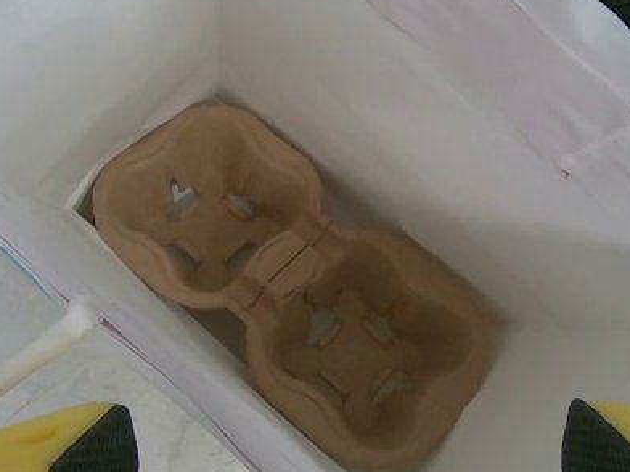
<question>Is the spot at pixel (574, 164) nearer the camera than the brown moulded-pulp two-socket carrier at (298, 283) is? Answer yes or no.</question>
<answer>Yes</answer>
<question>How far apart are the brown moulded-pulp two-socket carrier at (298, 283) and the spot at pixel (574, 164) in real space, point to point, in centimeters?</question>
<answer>16.6</answer>
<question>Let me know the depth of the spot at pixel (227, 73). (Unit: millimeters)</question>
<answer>322</answer>
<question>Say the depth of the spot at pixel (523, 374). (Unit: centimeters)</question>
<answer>29.1</answer>
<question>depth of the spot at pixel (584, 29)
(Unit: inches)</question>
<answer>5.5</answer>
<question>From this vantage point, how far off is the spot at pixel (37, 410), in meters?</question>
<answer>0.352</answer>
